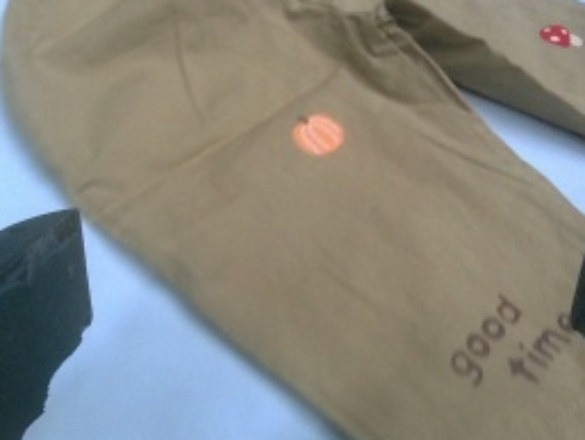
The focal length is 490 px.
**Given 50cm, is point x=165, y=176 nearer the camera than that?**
Yes

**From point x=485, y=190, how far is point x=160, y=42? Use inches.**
7.6in

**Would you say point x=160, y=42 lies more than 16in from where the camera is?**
No

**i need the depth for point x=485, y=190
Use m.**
0.232m

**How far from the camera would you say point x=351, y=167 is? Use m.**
0.232m

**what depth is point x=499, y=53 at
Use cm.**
25.5cm

